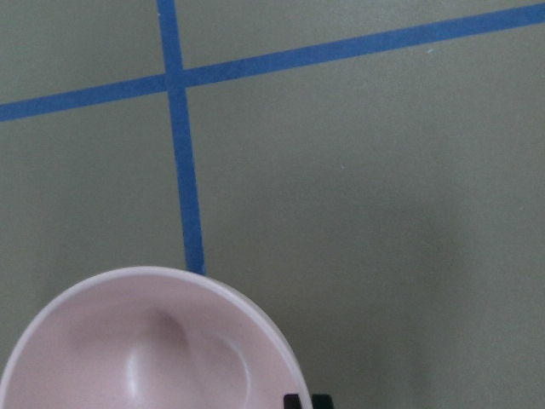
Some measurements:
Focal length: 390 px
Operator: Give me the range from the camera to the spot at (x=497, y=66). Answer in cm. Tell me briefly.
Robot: About 19.1 centimetres.
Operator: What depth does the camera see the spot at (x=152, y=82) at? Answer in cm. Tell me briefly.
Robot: 21.1 centimetres from the camera.
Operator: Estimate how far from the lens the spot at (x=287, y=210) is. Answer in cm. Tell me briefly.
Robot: I'd say 19.7 centimetres.
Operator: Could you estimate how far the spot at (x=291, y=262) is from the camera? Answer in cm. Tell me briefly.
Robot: It's about 19.5 centimetres away.
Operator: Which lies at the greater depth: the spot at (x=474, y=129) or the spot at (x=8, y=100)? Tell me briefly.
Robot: That's the spot at (x=8, y=100).
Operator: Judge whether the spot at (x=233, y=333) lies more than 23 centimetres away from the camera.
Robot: No.
